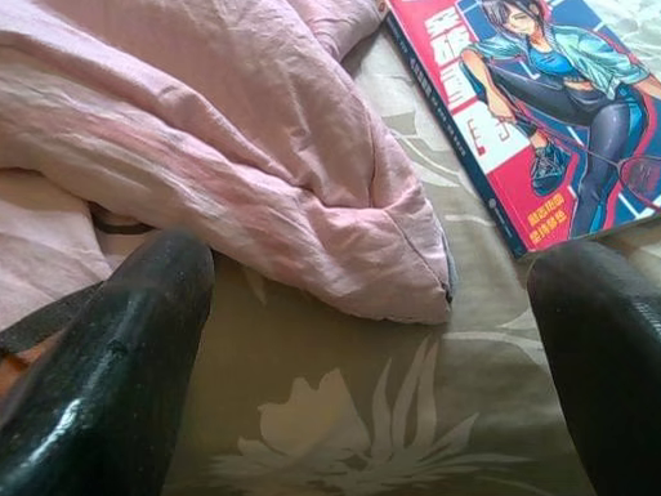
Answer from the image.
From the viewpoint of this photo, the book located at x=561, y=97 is 330mm away.
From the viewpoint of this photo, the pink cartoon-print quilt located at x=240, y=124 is 236mm away.
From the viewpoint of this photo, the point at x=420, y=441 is 269mm away.
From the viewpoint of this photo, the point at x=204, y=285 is 98mm away.
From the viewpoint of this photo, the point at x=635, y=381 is 69mm away.
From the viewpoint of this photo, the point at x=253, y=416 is 256mm away.
